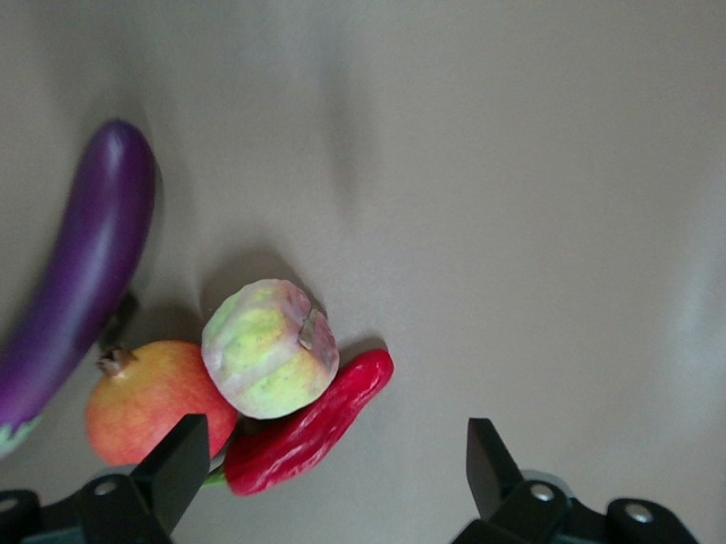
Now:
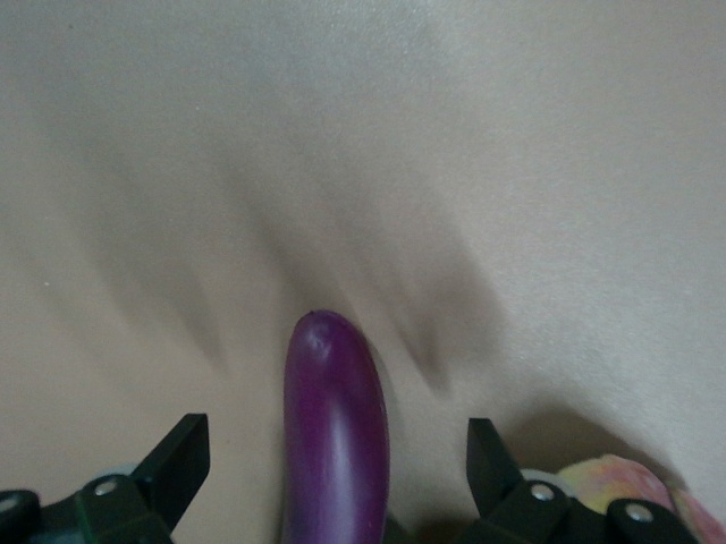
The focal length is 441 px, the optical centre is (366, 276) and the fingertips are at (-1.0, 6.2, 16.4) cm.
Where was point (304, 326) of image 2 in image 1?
[107, 129]
